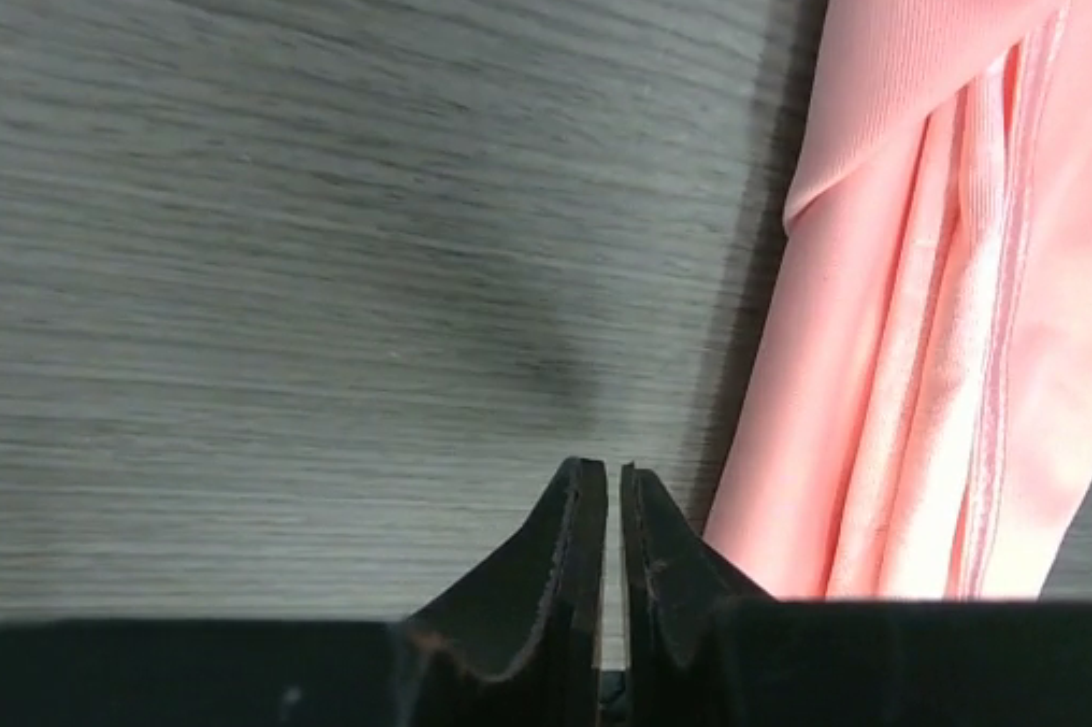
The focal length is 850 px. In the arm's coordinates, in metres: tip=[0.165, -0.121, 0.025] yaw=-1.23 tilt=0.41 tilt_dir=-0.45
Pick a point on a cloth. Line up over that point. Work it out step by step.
Cloth: at (1067, 37)
Spot straight below the gripper: (585, 431)
Offset right in the image: about 0.085 m
Offset up in the image: about 0.067 m
Image right, in the arm's axes = (cos(yaw), sin(yaw)) = (cos(-1.23), sin(-1.23)) = (0.334, -0.942)
Image up, in the arm's axes = (-sin(yaw), cos(yaw)) = (0.942, 0.334)
Move = offset right * image right + offset up * image up = 0.085 * (0.334, -0.942) + 0.067 * (0.942, 0.334) = (0.092, -0.058) m
New position = tip + move = (0.165, -0.121) + (0.092, -0.058) = (0.257, -0.179) m
Distance to move = sqrt(0.092^2 + (-0.058)^2) = 0.109 m
Lined up before moving (within 0.02 m)? 0.109 >= 0.02, so no
